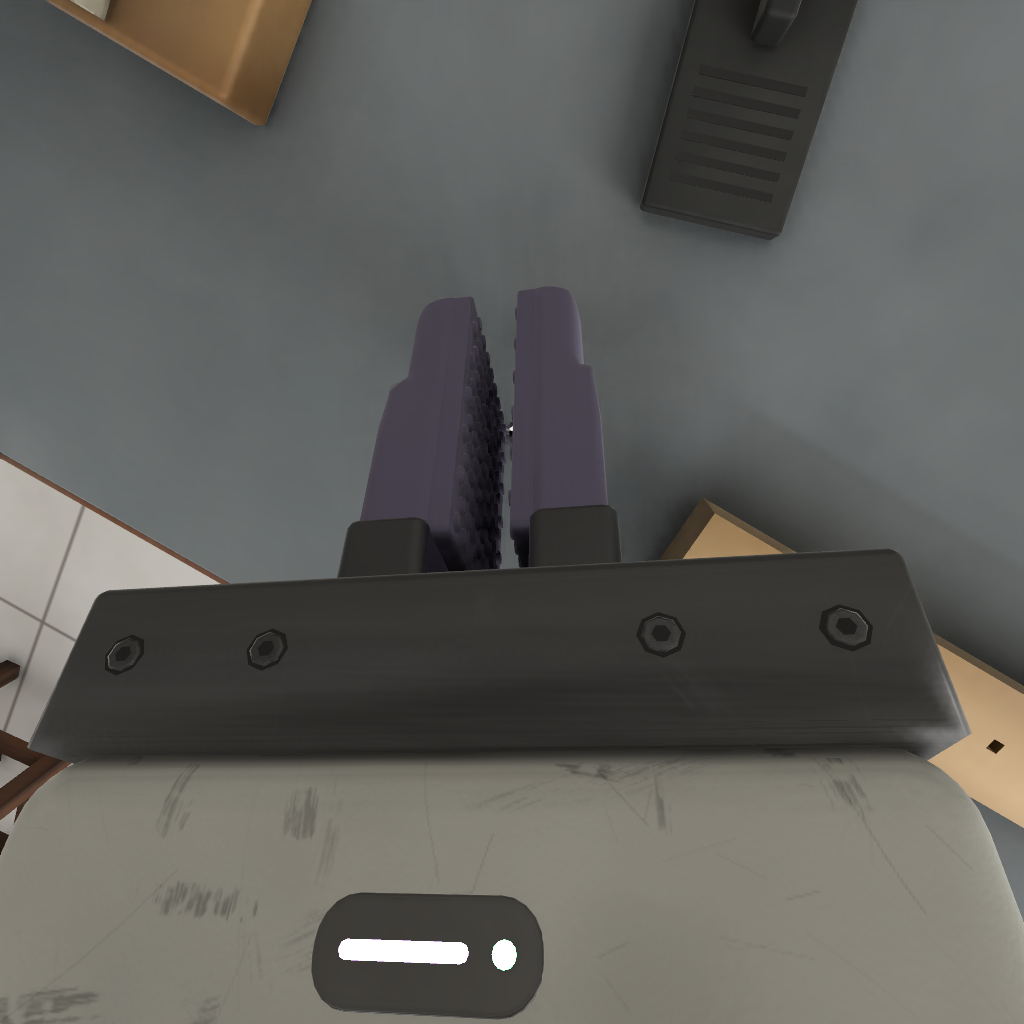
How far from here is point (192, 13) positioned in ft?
0.407

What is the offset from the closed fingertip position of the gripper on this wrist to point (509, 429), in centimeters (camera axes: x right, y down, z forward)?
(0.0, 1.1, 1.1)

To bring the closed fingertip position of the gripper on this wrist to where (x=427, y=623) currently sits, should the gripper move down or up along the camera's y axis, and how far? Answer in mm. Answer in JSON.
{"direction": "down", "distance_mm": 42}

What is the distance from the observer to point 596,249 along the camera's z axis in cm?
14.3

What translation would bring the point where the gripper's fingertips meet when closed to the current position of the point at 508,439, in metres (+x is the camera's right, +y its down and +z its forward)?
(-0.001, 0.013, 0.012)

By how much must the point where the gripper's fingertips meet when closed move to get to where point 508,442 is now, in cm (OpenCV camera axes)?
(-0.1, 1.4, 1.2)

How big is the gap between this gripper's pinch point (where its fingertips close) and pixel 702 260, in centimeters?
5.4

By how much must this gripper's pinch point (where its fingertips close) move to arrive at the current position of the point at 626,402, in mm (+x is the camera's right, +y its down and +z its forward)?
(28, 3, 23)

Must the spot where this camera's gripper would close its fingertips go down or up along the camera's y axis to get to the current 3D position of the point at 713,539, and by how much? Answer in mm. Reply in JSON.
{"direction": "down", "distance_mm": 36}

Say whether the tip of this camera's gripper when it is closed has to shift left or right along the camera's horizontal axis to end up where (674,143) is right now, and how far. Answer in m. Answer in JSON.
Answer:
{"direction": "right", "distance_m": 0.034}

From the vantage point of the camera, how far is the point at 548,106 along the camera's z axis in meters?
0.137

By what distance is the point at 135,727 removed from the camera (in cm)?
6.6

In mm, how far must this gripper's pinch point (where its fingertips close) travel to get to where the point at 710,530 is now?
59

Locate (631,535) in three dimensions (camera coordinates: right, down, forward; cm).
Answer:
(3.1, 0.6, 16.0)

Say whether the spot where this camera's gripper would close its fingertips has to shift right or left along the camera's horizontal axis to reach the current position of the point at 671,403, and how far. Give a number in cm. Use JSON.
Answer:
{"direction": "right", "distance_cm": 3.9}

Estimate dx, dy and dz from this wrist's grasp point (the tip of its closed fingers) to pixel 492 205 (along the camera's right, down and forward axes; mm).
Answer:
(-4, -42, 15)

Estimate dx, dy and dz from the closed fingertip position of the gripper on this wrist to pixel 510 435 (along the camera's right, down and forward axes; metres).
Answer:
(0.000, 0.012, 0.014)
